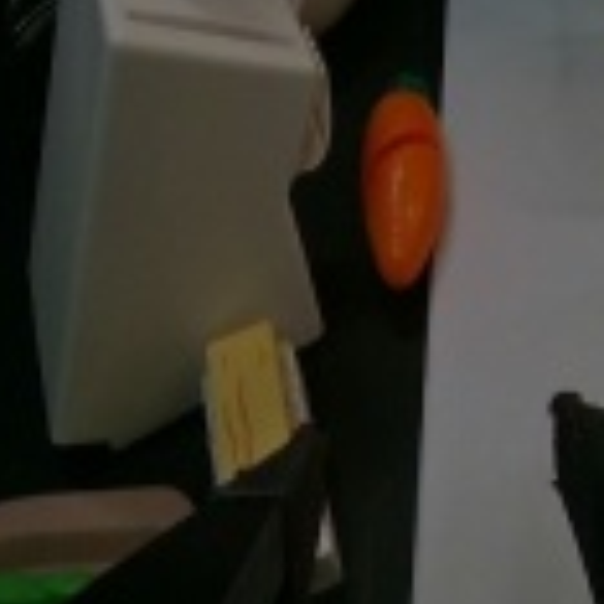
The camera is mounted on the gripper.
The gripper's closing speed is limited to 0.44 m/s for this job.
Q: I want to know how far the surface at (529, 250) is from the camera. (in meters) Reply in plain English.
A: Roughly 0.305 metres.
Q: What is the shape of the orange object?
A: It is an elongated, rounded shape that tapers towards one end.
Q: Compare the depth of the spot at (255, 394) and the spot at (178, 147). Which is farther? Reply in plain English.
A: The farther one is the spot at (255, 394).
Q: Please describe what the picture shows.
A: The picture shows a pale, box-like object, an orange toy carrot and a yellow streaked piece on a dark surface beside a pale grey area, with dark gripper fingers at the lower edge and right side.
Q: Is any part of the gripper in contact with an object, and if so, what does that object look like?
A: One of the dark gripper fingers appears to be touching a small yellow piece with darker streaks.
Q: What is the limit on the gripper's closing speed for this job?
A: The closing speed is limited to 0.44 m/s.
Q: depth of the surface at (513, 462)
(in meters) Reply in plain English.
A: That's 0.269 metres.
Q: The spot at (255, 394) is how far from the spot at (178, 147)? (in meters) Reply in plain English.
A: Somewhere around 0.071 metres.
